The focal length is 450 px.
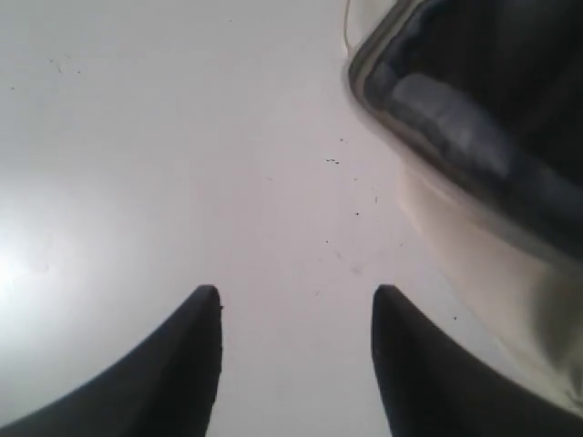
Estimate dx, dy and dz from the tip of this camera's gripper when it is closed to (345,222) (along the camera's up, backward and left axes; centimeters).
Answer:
(1.4, -20.9, -3.9)

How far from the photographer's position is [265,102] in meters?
0.34

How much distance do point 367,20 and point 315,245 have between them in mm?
162

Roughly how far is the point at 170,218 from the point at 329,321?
0.530 ft

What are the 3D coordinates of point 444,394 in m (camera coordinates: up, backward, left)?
(-0.035, -0.081, -0.027)

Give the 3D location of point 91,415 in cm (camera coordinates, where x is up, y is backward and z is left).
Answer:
(-3.1, -6.4, 2.8)

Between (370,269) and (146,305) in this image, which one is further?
(146,305)

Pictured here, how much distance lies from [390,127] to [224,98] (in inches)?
5.23

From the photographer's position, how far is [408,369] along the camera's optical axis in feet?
0.33

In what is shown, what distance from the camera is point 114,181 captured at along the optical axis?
410 mm

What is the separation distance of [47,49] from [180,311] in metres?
0.40

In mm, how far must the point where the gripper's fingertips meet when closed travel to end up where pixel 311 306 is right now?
239

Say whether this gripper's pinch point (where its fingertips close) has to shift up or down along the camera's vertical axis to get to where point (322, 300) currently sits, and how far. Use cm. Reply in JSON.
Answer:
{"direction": "down", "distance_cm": 4.8}

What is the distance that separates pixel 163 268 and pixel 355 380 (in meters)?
0.19

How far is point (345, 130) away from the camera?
1.040 feet

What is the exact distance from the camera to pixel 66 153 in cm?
42.5

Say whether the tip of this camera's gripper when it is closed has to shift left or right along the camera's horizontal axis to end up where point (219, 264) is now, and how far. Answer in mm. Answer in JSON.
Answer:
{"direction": "left", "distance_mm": 61}

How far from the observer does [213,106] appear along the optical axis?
1.167 ft

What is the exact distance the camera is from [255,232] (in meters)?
0.36

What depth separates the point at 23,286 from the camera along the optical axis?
48.5 centimetres

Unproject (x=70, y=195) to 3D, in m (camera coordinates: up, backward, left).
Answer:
(0.003, -0.434, 0.210)

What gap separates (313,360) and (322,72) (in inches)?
8.82

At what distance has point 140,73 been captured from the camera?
1.238ft

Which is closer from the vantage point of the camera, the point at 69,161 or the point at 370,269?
the point at 370,269
